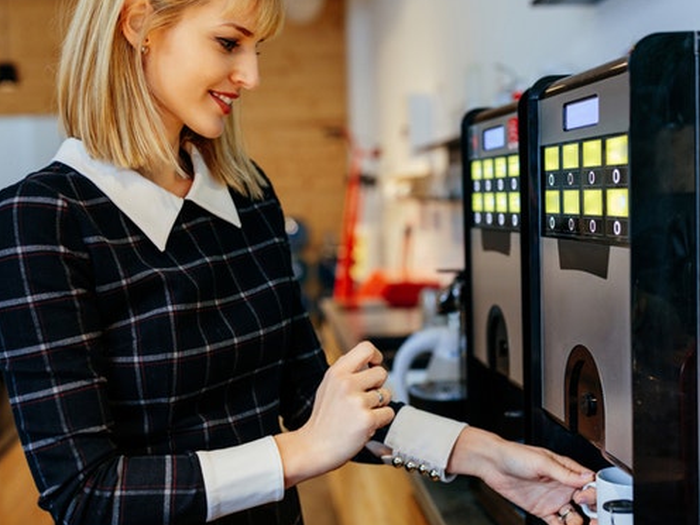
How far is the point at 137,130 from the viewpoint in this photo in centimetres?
111

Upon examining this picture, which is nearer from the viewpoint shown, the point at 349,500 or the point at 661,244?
the point at 661,244

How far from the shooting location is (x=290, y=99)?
24.7 feet

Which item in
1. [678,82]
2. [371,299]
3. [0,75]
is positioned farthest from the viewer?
[0,75]

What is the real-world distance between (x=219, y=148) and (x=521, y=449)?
607 mm

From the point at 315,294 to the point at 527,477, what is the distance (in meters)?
6.35

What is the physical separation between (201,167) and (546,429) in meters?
0.59

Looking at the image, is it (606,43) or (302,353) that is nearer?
(302,353)

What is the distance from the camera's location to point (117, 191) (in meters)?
1.10

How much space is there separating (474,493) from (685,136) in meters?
0.79

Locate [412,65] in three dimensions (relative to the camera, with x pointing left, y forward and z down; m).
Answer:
(-0.35, 5.04, -1.11)

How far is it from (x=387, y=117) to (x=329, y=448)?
5.43m

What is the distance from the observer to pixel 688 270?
0.81 m

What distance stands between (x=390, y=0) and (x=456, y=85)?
211cm

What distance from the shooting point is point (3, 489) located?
3159 millimetres

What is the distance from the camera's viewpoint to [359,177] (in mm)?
4857

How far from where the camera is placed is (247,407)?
1.18 metres

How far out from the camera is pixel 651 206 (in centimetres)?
80

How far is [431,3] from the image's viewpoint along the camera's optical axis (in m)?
4.45

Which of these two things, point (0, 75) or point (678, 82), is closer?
point (678, 82)

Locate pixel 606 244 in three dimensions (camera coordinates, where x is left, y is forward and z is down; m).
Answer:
(-0.25, 0.87, -0.02)

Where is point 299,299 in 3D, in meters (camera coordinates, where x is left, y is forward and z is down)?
(0.08, 1.35, 0.06)

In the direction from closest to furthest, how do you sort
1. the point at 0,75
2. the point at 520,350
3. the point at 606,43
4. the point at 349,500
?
the point at 520,350 < the point at 606,43 < the point at 349,500 < the point at 0,75
